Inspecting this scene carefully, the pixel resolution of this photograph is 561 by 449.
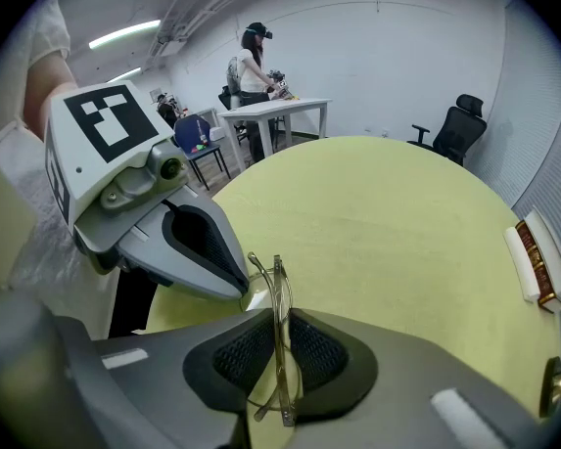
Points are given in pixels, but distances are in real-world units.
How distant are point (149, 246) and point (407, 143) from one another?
0.729 m

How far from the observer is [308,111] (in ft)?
7.254

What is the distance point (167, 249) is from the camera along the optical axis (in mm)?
86

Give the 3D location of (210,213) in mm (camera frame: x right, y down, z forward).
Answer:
(-66, -11, 131)

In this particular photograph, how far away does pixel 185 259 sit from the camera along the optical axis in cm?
9.3

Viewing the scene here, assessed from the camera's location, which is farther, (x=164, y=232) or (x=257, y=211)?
(x=257, y=211)

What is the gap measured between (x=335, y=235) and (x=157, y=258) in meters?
0.185

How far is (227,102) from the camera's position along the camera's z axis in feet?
5.618

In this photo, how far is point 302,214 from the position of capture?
0.215m

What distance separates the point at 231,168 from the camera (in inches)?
82.44

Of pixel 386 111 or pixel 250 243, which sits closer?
pixel 250 243

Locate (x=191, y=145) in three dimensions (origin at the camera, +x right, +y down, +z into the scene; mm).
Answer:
(-1139, -1027, 1622)

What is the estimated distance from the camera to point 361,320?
11.5cm

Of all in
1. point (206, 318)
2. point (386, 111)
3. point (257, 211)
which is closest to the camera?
point (206, 318)

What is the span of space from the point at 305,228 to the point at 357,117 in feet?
8.000

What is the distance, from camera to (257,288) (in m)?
0.148

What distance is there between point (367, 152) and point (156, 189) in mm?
457

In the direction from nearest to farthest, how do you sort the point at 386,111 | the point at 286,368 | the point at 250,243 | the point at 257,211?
the point at 286,368 → the point at 250,243 → the point at 257,211 → the point at 386,111

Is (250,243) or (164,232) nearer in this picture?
(164,232)

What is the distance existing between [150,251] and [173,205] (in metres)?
0.044

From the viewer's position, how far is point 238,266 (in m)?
0.128

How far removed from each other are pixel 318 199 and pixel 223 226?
0.517ft

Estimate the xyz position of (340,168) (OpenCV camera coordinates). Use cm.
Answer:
(12.7, -12.1, 29.5)
